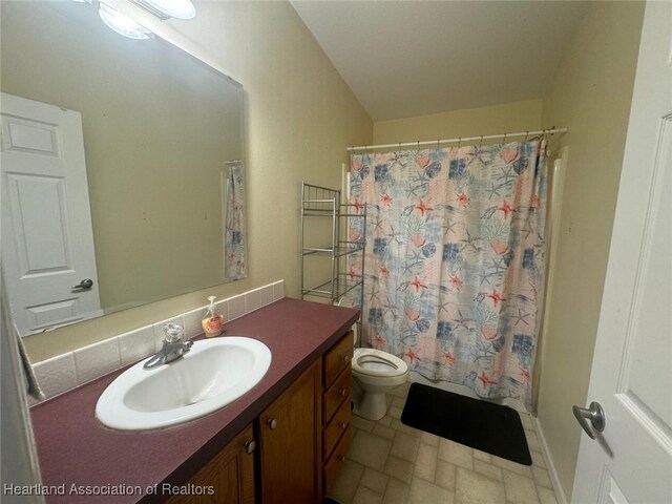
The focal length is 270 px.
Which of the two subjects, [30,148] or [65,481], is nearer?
[65,481]

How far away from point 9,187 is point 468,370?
2.48 metres

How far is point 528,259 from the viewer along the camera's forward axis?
181 cm

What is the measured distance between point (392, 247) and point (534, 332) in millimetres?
1131

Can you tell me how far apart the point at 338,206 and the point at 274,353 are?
4.84 ft

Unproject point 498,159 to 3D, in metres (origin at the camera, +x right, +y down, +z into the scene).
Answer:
(1.09, -0.63, 1.80)

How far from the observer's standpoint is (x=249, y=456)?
72cm

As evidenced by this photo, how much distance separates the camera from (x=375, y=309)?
2295 millimetres

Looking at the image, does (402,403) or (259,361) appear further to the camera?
(402,403)

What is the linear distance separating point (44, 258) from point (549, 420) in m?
2.37

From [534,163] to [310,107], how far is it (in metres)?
1.49

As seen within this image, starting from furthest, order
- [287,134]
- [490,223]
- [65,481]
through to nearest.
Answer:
[490,223], [287,134], [65,481]

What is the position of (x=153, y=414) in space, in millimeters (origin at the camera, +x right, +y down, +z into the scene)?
(-425, 379, 626)

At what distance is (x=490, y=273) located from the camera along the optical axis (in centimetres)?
189

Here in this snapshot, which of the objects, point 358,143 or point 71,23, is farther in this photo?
point 358,143

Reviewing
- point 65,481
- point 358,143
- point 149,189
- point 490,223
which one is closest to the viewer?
point 65,481

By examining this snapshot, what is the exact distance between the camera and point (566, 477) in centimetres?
126

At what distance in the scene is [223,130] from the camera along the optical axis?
45.2 inches

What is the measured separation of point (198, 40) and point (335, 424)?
5.51ft

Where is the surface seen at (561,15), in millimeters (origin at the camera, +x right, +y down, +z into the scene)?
(1182, -1242, 1406)

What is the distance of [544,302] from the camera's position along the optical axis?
179 centimetres

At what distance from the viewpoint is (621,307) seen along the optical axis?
0.54m

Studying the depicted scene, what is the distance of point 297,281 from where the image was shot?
1.70m
